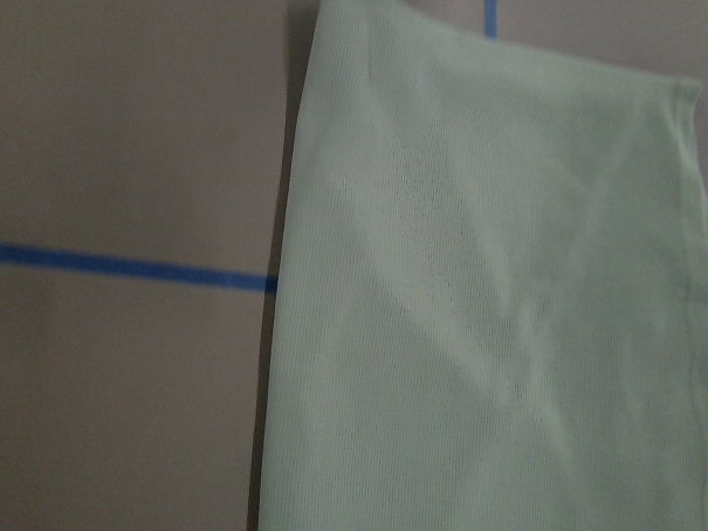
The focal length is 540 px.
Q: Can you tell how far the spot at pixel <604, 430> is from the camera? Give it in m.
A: Close to 0.357m.
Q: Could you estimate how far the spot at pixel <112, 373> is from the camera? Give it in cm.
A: Its depth is about 27.2cm.
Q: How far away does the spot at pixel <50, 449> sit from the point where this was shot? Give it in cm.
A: The depth is 25.9cm.
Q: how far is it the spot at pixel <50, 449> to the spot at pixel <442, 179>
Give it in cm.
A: Approximately 26.6cm.
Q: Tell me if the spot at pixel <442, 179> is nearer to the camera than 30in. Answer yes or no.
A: yes
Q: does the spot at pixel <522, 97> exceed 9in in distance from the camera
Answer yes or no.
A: yes
